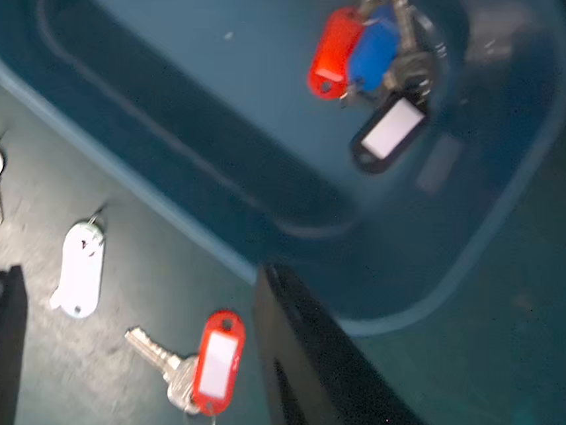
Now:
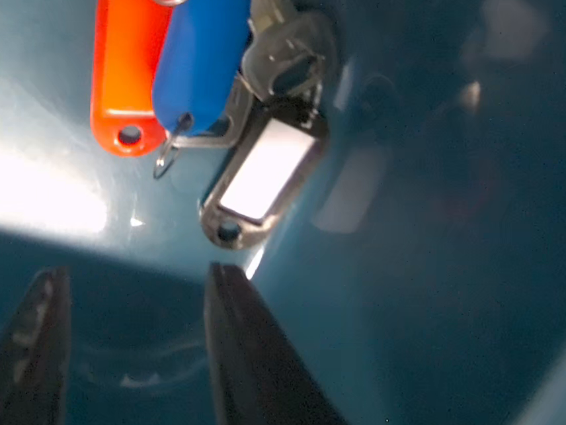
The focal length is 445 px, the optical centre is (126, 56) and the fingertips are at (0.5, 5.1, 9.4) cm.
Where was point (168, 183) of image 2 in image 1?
[336, 124]
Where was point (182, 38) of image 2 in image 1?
[364, 43]
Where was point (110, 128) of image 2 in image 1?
[317, 80]
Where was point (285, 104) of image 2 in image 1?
[408, 95]
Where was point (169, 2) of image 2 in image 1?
[362, 23]
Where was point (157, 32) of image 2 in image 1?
[353, 38]
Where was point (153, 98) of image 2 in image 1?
[343, 69]
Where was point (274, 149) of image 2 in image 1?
[398, 117]
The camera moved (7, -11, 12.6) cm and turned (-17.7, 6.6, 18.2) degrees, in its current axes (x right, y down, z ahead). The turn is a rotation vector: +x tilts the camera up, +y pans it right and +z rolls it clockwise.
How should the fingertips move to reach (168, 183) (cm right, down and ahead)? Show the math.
In image 1: (336, 124)
Lens distortion: small
With the camera's turn undone = (336, 124) rotated by (17.7, -6.6, -18.2) degrees = (269, -72)
Disparity in y = -72 - 183 = -255 px
Pixels from centre = -72 - 56 = -128 px
Depth = (focal length * move down - pixels from centre * move ahead) / disparity = (445 * (-11) - (-128) * 12.6) / (-255) = (-4895 - (-1612.8)) / (-255) = -3282.2 / (-255) = 12.9 cm
Right of the camera ≈ 1.2 cm
Down from the camera ≈ 3.4 cm
Offset = (right, down, depth) - fingertips = (1.2, 3.4, 12.9) - (0.5, 5.1, 9.4) = (0.7, -1.7, 3.5) cm
Between the fingers? no
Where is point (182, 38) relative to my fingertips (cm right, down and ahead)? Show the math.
In image 1: (364, 43)
Lens distortion: small
With the camera's turn undone = (364, 43) rotated by (17.7, -6.6, -18.2) degrees = (280, -164)
Disparity in y = -164 - 38 = -202 px
Pixels from centre = -164 - 56 = -220 px
Depth = (focal length * move down - pixels from centre * move ahead) / disparity = (445 * (-11) - (-220) * 12.6) / (-202) = (-4895 - (-2772)) / (-202) = -2123 / (-202) = 10.5 cm
Right of the camera = (x - centre x) * depth / focal length = (182 - 126) * 10.5 / 445 = 1.3 cm
Down from the camera = (y - centre y) * depth / focal length = (38 - 56) * 10.5 / 445 = -0.4 cm
Offset = (right, down, depth) - fingertips = (1.3, -0.4, 10.5) - (0.5, 5.1, 9.4) = (0.8, -5.5, 1.1) cm
Between the fingers? no
